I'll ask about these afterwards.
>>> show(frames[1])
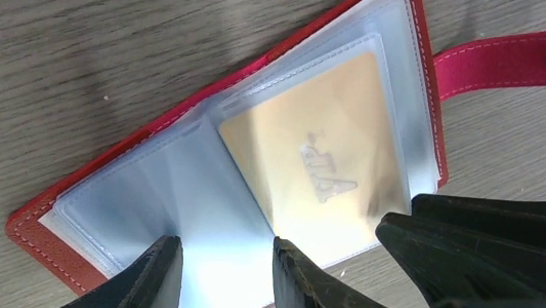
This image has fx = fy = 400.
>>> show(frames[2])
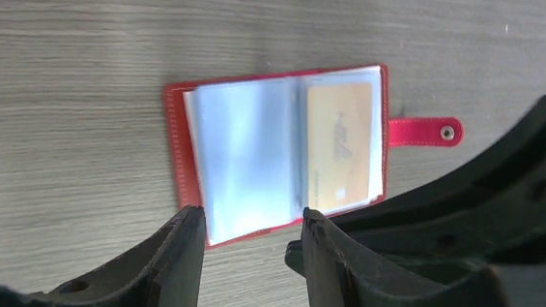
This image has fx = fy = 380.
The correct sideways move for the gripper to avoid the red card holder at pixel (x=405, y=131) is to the left.
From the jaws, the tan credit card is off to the right as seen in the photo.
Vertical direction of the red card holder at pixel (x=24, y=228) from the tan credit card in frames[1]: down
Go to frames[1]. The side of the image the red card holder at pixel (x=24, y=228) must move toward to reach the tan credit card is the right.
